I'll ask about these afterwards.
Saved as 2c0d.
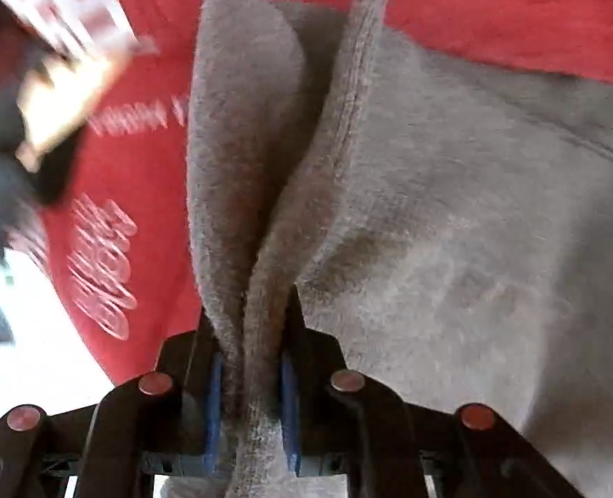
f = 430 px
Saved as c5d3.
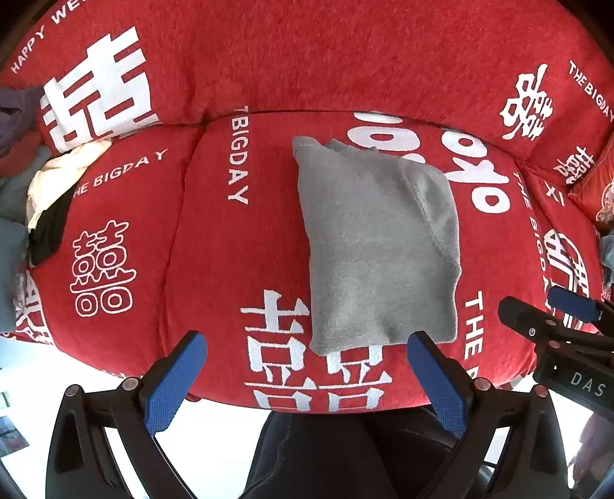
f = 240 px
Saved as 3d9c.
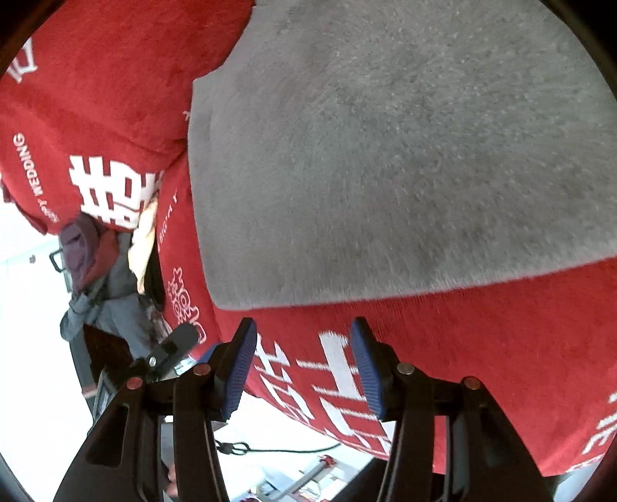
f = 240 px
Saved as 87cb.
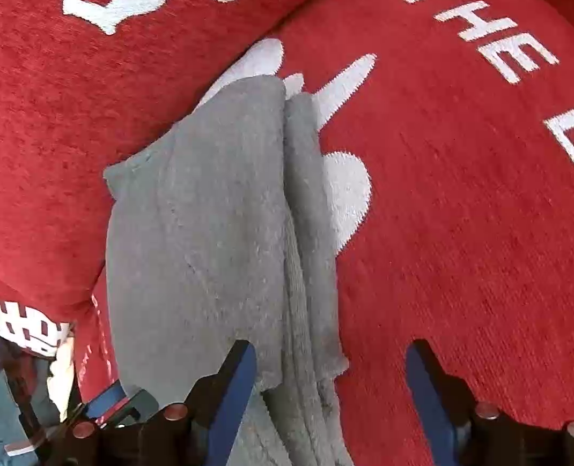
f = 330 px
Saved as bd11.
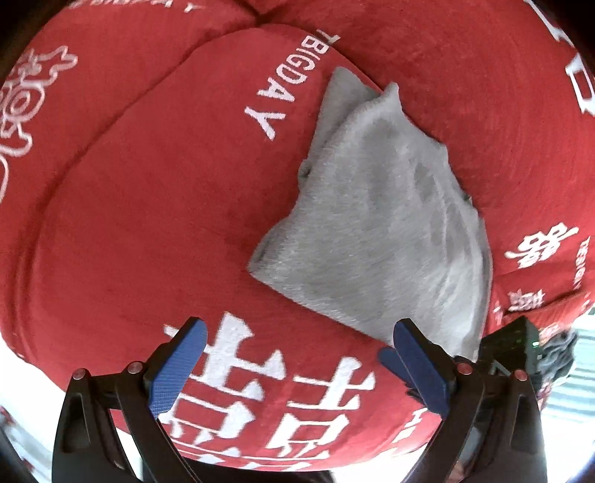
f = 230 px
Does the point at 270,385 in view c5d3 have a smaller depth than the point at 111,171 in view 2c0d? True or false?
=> true
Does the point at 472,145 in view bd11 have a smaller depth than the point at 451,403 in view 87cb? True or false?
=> false
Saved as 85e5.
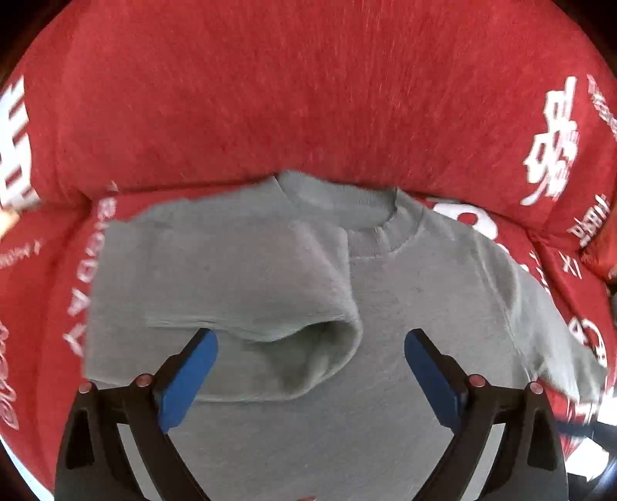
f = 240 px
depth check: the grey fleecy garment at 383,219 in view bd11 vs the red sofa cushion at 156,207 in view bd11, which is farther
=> the grey fleecy garment
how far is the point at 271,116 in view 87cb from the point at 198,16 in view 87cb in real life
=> 10.1 centimeters
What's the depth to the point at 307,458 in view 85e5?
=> 12.0 centimeters
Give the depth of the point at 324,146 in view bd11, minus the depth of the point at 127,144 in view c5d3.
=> -20.8 centimeters
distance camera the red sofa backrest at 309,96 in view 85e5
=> 16.6 centimeters
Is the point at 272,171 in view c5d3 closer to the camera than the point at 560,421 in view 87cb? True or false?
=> false
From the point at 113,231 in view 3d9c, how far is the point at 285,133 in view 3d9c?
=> 78.0 centimeters
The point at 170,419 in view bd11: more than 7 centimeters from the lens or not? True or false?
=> true
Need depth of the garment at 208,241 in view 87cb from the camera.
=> 16.2 centimeters
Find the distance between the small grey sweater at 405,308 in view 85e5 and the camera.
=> 17.0 centimeters
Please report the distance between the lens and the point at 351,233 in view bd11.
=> 19.6 centimeters
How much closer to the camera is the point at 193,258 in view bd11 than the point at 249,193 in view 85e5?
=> 5.5 centimeters
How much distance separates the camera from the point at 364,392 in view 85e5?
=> 14.5 centimeters
